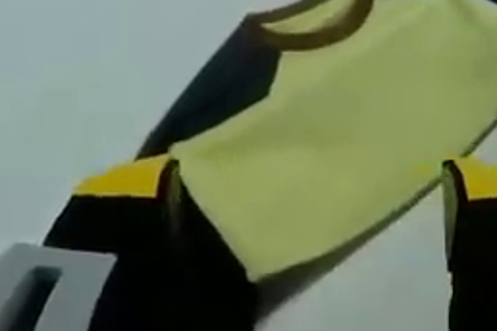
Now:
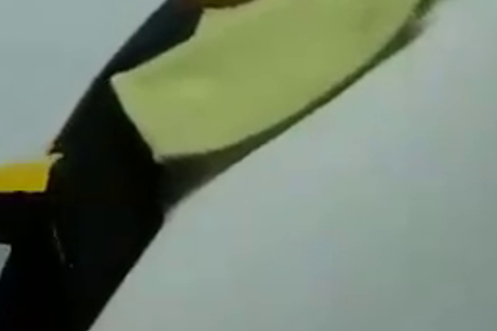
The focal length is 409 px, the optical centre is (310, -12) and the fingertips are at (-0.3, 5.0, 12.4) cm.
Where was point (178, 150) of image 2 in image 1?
[275, 266]
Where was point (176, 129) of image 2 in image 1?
[267, 226]
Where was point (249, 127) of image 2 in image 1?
[360, 219]
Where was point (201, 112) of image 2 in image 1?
[294, 198]
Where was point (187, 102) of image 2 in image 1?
[276, 185]
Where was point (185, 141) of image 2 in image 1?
[282, 247]
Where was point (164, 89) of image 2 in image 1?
[244, 167]
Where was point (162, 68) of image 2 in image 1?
[237, 137]
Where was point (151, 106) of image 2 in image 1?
[229, 194]
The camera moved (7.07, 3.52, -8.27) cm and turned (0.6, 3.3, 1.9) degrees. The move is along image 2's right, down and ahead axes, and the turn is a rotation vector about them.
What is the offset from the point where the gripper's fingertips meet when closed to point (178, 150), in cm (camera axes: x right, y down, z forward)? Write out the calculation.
In image 1: (275, 266)
Lens distortion: too large to triangulate
Depth by eye ≈ 26.0 cm
Right of the camera ≈ -9.3 cm
Down from the camera ≈ 11.4 cm
Offset = (right, down, depth) - fingertips = (-9.3, 11.4, 26.0) - (-0.3, 5.0, 12.4) = (-9.0, 6.4, 13.6) cm
Between the fingers? no
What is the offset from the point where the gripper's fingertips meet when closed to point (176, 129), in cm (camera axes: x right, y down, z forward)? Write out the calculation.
In image 1: (267, 226)
Lens distortion: too large to triangulate
Depth by eye ≈ 28.6 cm
Right of the camera ≈ -10.3 cm
Down from the camera ≈ 10.8 cm
Offset = (right, down, depth) - fingertips = (-10.3, 10.8, 28.6) - (-0.3, 5.0, 12.4) = (-10.0, 5.8, 16.2) cm
Between the fingers? no
